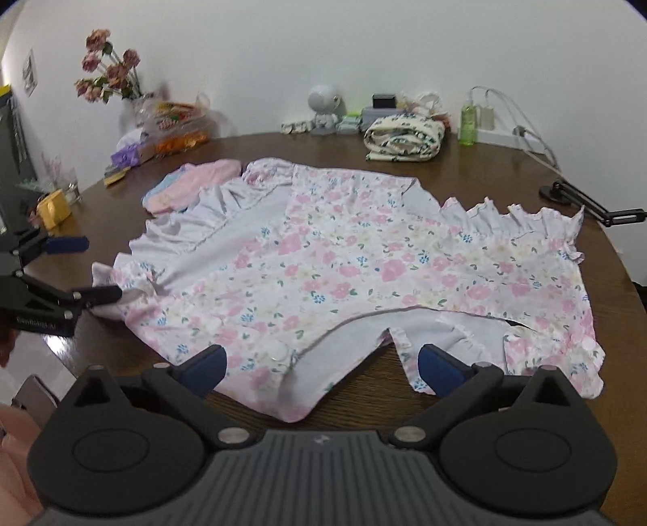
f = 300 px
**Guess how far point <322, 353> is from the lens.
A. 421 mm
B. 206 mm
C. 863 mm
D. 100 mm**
B

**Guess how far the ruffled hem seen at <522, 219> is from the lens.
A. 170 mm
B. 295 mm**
B

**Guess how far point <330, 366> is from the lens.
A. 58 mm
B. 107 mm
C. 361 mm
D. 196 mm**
D

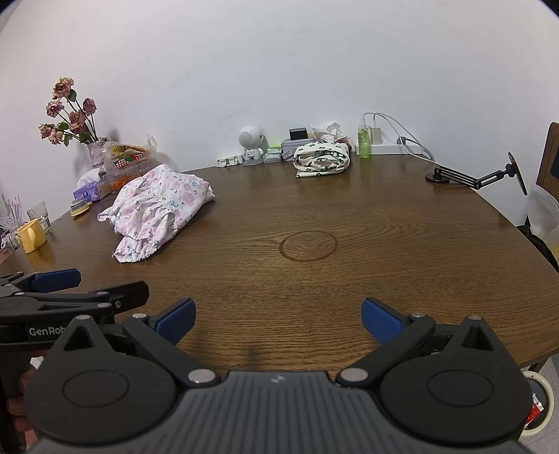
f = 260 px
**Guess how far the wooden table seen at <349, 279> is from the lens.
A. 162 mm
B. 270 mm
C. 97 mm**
B

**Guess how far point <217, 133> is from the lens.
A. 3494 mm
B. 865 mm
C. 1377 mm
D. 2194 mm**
B

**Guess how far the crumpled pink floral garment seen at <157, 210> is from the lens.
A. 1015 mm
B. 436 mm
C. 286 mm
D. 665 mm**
B

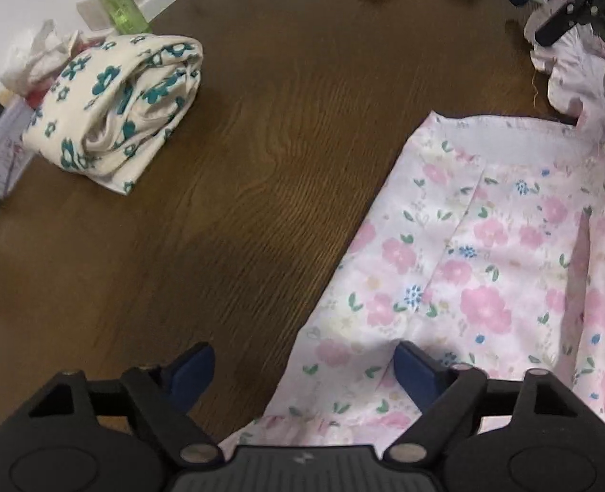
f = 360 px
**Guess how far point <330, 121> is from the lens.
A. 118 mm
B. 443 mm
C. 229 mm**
C

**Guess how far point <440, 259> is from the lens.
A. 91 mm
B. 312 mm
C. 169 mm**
C

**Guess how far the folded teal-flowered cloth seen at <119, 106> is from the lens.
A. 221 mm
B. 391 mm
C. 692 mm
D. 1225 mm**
A

